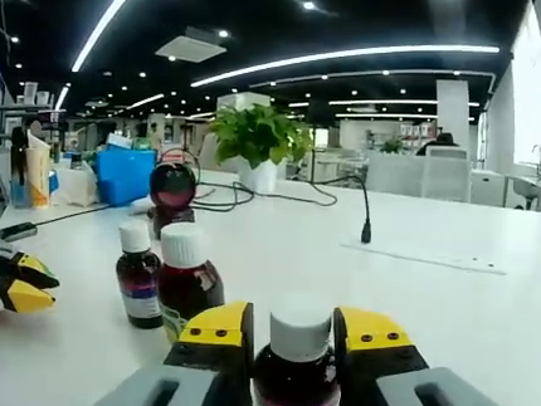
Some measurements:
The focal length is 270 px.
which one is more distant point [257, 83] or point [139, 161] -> point [257, 83]
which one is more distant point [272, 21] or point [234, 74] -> point [234, 74]
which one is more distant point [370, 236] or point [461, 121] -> point [461, 121]
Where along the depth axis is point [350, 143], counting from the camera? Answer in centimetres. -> about 476 centimetres
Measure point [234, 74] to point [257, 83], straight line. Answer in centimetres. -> about 58 centimetres
